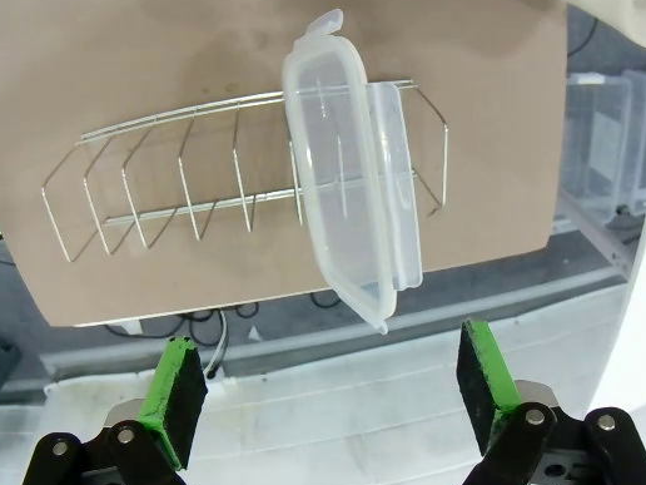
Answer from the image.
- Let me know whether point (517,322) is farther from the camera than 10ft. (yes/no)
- no
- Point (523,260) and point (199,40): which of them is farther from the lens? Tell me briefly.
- Looks like point (523,260).
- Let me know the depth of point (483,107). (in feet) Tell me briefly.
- 1.3ft.
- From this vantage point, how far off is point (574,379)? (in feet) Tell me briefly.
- Roughly 4.6ft.
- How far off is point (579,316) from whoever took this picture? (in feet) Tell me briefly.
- Close to 5.2ft.
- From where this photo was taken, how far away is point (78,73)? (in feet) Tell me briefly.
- Somewhere near 1.1ft.
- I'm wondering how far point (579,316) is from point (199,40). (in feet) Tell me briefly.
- Close to 5.7ft.
